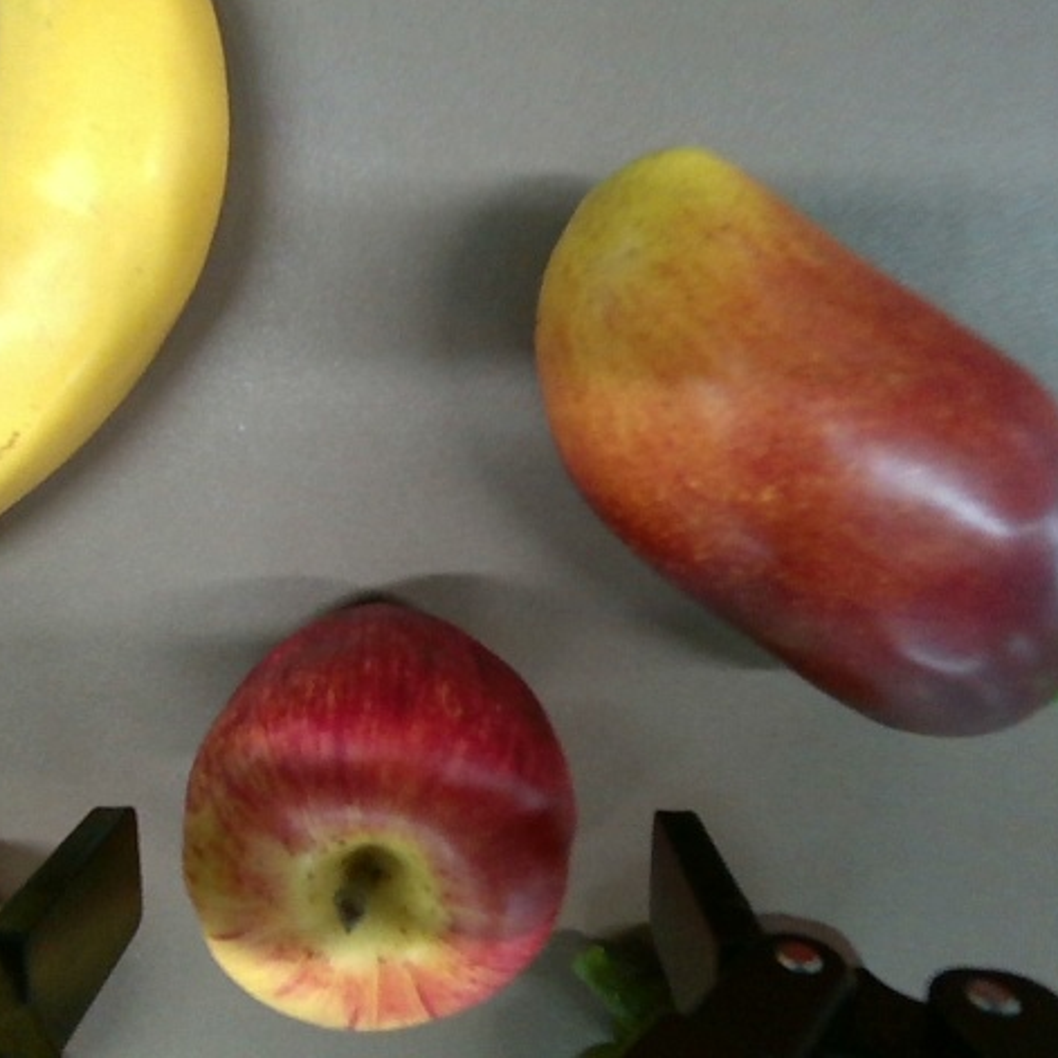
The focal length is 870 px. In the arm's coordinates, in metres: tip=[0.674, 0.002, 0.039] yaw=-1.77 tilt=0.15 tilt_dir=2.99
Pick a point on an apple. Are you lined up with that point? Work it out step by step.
Apple: at (380, 823)
Going straight down, the gripper lands at: (395, 857)
Error right in the picture ≈ -0.001 m
Error up in the picture ≈ 0.020 m
Picture right, in the arm's axes = (cos(yaw), sin(yaw)) = (cos(-1.77), sin(-1.77)) = (-0.198, -0.980)
Picture up, in the arm's axes = (-sin(yaw), cos(yaw)) = (0.980, -0.198)
Move = error right × picture right + error up × picture up = -0.001 × (-0.198, -0.980) + 0.020 × (0.980, -0.198) = (0.020, -0.003) m
Goal = tip + move = (0.674, 0.002) + (0.020, -0.003) = (0.694, -0.001) m
Length of the move = √(0.020² + (-0.003)²) = 0.02022 m
Lined up (within 0.02 m)? 0.02022 ≥ 0.02, so no
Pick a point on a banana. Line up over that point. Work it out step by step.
Banana: at (50, 295)
Going straight down, the gripper lands at: (395, 857)
Error right in the picture ≈ -0.053 m
Error up in the picture ≈ 0.104 m
Picture right, in the arm's axes = (cos(yaw), sin(yaw)) = (cos(-1.77), sin(-1.77)) = (-0.198, -0.980)
Picture up, in the arm's axes = (-sin(yaw), cos(yaw)) = (0.980, -0.198)
Move = error right × picture right + error up × picture up = -0.053 × (-0.198, -0.980) + 0.104 × (0.980, -0.198) = (0.112, 0.031) m
Goal = tip + move = (0.674, 0.002) + (0.112, 0.031) = (0.786, 0.033) m
Length of the move = √(0.112² + 0.031²) = 0.116 m
Lined up to begin with (within 0.02 m)? 0.116 ≥ 0.02, so no
